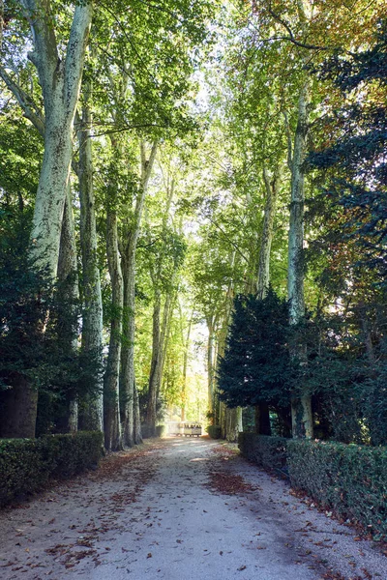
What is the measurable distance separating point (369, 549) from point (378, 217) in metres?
3.65

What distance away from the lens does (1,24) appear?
555 centimetres

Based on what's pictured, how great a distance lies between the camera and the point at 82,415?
37.4 feet

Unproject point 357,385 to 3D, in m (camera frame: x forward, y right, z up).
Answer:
(6.32, 2.78, -1.62)

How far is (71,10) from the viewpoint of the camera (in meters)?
12.1

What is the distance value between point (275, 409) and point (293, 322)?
327 cm

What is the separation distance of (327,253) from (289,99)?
18.1 ft

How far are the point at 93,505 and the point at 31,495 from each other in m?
1.08

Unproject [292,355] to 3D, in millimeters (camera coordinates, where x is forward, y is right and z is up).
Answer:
(9375, 2495, -1643)

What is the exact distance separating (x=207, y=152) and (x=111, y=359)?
35.8 feet

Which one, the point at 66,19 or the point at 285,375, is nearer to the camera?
the point at 285,375

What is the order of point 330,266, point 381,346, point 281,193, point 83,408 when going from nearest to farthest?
point 381,346
point 330,266
point 83,408
point 281,193

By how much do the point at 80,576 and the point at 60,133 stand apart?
7635 mm

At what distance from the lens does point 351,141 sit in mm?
5707

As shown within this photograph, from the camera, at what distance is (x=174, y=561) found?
358cm

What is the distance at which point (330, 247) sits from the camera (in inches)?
356

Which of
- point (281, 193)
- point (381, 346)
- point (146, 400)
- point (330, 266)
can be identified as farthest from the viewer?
point (146, 400)

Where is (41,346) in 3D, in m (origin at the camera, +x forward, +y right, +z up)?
(6.37, -2.61, -0.97)

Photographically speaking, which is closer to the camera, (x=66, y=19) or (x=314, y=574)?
(x=314, y=574)

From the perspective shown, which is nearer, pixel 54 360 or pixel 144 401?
pixel 54 360

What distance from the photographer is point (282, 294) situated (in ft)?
79.2

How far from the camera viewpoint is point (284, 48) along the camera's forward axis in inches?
371

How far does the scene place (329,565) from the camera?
3.52 meters
